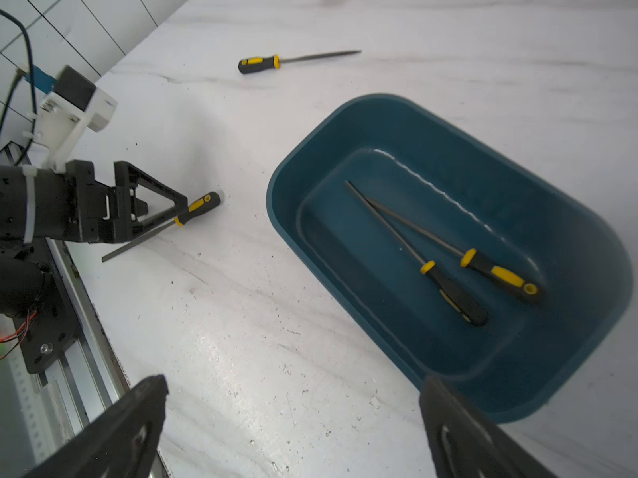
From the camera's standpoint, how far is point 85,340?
29.3 centimetres

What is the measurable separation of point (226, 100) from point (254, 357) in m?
0.336

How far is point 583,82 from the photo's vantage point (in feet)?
1.012

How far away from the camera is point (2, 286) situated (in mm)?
270

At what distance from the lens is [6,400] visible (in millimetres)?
280

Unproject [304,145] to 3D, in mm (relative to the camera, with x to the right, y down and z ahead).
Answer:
(-15, -83, 256)

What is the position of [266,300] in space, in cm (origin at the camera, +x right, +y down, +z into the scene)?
(-5.7, 6.1, 27.9)

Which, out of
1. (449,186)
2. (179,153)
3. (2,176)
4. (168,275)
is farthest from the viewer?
(179,153)

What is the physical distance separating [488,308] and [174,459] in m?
0.315

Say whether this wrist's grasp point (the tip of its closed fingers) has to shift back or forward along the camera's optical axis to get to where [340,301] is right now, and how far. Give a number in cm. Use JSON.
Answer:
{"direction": "forward", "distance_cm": 11.0}

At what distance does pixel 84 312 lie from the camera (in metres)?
0.303

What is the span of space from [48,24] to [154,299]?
17.73 inches

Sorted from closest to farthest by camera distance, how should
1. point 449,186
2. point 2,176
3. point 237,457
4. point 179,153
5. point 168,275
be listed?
point 2,176 → point 237,457 → point 449,186 → point 168,275 → point 179,153

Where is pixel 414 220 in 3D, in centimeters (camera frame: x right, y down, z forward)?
(9.5, -1.8, 28.0)

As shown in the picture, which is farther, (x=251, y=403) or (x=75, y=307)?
(x=75, y=307)

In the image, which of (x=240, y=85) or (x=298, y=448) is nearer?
(x=298, y=448)

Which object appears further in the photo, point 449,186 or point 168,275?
point 168,275

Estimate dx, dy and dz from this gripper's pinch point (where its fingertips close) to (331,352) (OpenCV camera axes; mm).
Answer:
(19, 49, 160)

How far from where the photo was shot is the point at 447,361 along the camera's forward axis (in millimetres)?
237

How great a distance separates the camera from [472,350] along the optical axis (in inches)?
9.31

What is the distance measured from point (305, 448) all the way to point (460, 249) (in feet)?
0.714

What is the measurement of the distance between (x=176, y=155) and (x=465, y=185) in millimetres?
363

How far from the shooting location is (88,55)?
43.4 centimetres

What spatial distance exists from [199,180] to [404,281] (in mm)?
278

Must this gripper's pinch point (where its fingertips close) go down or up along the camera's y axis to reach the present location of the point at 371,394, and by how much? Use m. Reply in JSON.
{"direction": "down", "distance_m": 0.076}

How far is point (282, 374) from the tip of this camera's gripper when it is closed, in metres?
0.176

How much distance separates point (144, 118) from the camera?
0.406m
